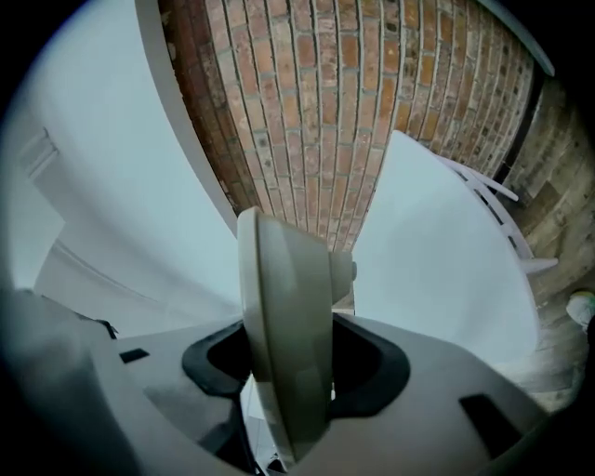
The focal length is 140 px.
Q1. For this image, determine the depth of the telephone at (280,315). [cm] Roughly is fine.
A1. 7 cm

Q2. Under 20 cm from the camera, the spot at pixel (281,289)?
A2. Yes

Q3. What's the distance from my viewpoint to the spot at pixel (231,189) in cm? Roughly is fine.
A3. 60 cm

